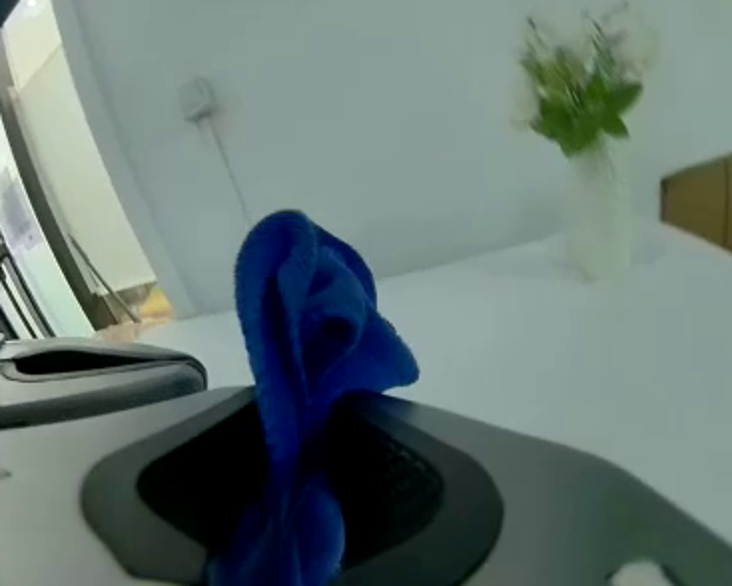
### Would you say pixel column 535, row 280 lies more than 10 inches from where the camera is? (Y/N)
Y.

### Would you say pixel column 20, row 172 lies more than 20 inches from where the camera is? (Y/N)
Y.

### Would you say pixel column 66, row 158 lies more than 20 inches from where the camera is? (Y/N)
Y.

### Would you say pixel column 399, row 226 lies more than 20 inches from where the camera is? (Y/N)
Y.

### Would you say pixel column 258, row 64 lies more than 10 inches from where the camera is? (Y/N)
Y.

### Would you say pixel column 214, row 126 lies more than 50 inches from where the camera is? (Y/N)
N.

